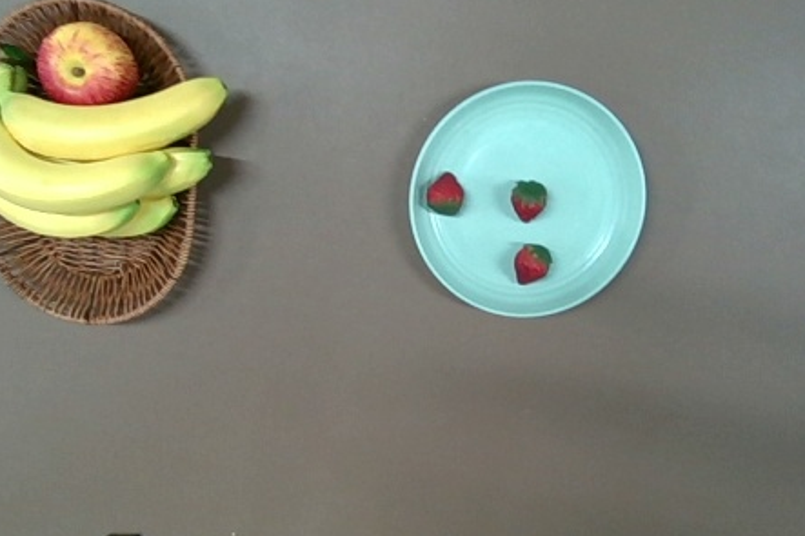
the plate measured width: 20.0 cm.
spatial distance the plate near (591, 135) to the basket near (84, 269): 47.5 cm.
camera range to the plate: 59.4 cm.
